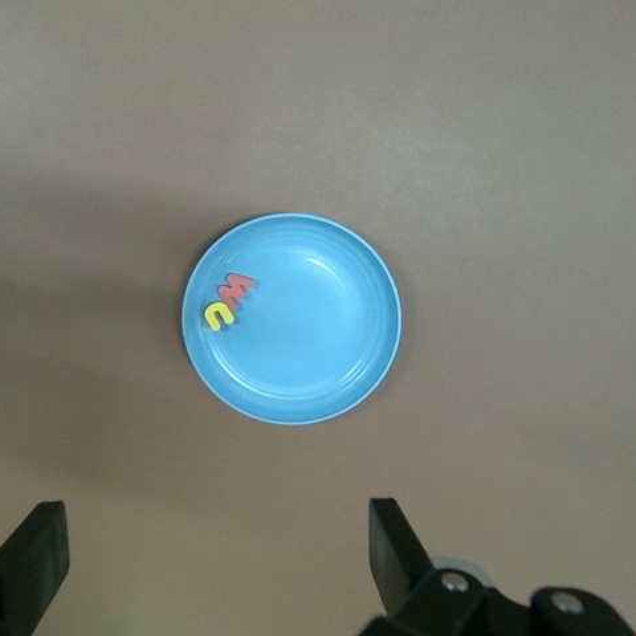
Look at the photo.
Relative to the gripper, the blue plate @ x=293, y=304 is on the right.
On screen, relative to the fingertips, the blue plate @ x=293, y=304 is higher.
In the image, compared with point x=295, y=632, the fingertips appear higher.
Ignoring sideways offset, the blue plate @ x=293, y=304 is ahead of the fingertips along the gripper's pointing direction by 12.6 inches.
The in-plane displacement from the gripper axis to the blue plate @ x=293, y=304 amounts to 2.0 inches right and 1.5 inches up.
